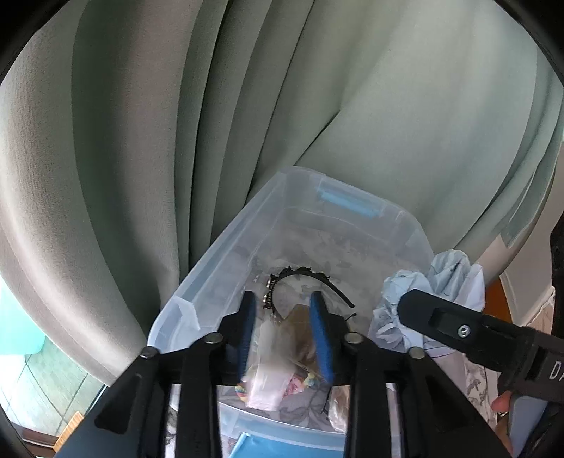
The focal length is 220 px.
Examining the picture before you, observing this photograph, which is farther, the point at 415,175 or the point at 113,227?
the point at 415,175

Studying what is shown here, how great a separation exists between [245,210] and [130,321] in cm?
17.5

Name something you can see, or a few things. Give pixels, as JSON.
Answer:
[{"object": "blurred box", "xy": [268, 366]}]

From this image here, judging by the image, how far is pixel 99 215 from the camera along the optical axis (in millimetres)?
126

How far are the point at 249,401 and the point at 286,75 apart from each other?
0.400 m

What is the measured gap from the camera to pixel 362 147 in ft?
0.987

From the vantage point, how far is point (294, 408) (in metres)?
0.192

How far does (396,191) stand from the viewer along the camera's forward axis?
340mm

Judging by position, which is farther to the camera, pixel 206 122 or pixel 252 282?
pixel 252 282

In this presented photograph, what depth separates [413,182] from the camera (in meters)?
0.324

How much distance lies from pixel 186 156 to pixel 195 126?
3.6 cm

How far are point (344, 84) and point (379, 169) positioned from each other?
15.2cm

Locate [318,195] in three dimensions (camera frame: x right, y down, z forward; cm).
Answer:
(5.4, -6.6, 29.9)

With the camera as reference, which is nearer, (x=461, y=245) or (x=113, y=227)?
(x=113, y=227)

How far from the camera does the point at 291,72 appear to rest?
26.3cm

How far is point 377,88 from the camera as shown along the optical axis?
22.5 cm

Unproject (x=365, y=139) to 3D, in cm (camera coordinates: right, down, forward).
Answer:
(13.1, -15.8, 29.0)

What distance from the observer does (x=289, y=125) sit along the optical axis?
31.8cm
